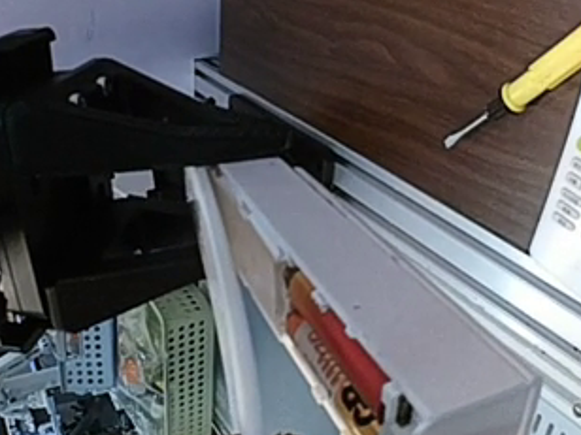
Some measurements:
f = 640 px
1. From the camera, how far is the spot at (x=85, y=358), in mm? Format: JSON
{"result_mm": 903}
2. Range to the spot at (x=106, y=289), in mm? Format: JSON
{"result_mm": 195}
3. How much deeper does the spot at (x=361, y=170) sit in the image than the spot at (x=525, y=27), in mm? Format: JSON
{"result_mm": 182}
